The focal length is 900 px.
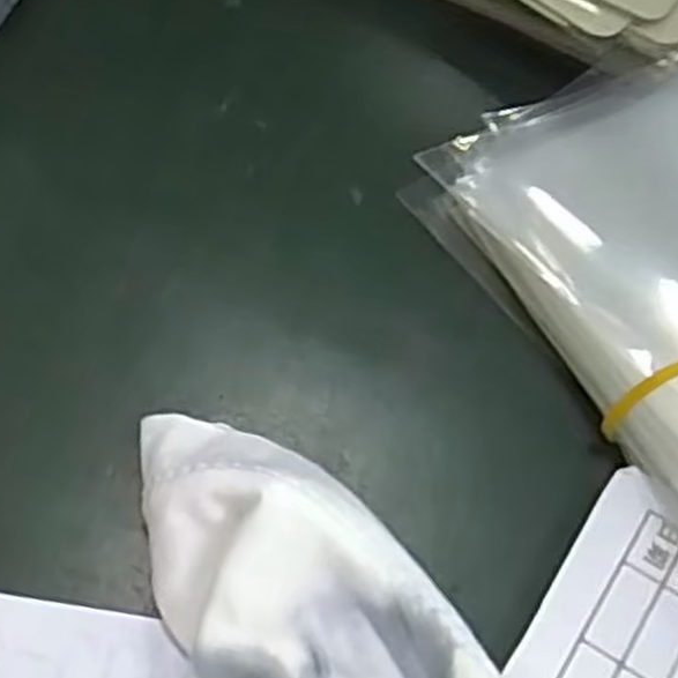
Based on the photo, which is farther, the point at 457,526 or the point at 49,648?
the point at 457,526

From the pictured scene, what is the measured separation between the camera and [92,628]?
0.134 meters

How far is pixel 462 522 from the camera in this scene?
16.1 cm

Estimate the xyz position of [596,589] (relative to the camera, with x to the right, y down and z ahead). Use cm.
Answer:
(3.8, 3.8, 14.4)

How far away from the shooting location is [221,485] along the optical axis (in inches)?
5.13

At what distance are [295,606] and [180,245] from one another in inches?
2.93

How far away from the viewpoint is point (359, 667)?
128 mm

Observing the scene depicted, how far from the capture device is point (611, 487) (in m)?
0.150

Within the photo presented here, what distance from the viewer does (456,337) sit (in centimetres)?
16.5

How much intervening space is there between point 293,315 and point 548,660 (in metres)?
0.070

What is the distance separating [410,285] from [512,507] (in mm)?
42

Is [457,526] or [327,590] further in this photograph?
[457,526]

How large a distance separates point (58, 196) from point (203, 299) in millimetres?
37

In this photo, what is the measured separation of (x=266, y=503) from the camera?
5.02 inches

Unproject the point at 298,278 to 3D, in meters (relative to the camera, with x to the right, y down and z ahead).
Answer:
(-0.008, -0.011, 0.168)

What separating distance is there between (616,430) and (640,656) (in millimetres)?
34

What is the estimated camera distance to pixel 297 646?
0.128m

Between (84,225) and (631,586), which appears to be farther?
(84,225)

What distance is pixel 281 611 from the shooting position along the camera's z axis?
0.127 meters

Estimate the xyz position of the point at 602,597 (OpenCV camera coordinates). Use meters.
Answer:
(0.038, 0.039, 0.143)

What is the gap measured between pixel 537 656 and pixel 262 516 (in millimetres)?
46
